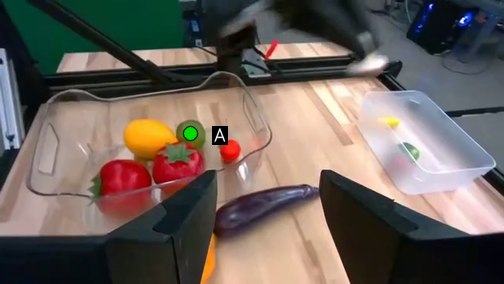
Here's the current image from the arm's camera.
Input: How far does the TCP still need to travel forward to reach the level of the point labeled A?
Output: 266 millimetres
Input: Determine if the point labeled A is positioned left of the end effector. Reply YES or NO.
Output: YES
